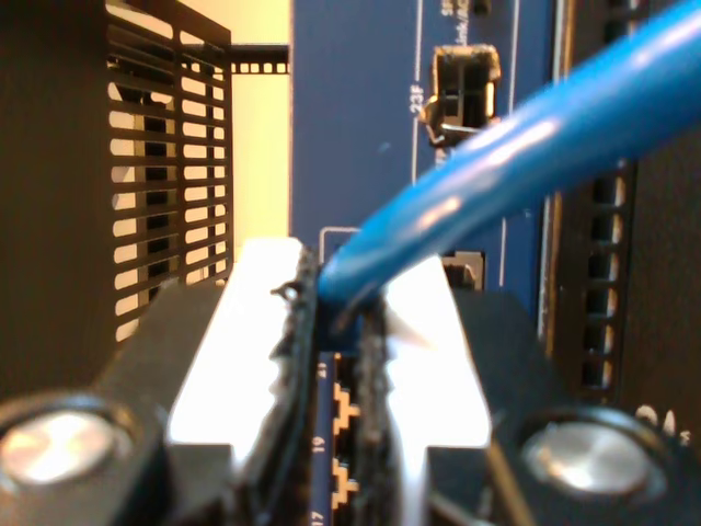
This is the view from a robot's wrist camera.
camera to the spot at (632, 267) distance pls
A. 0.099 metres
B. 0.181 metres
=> A. 0.099 metres
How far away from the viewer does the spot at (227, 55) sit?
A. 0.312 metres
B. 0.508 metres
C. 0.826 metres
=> B. 0.508 metres
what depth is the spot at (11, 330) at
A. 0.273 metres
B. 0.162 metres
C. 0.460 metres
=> A. 0.273 metres
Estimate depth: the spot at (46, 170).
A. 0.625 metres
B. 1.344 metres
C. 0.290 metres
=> C. 0.290 metres
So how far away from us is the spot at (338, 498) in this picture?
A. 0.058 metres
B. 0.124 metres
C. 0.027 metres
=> B. 0.124 metres
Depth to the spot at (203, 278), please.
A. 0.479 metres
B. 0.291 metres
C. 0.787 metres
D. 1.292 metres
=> A. 0.479 metres
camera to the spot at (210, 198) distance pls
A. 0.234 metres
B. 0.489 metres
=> B. 0.489 metres
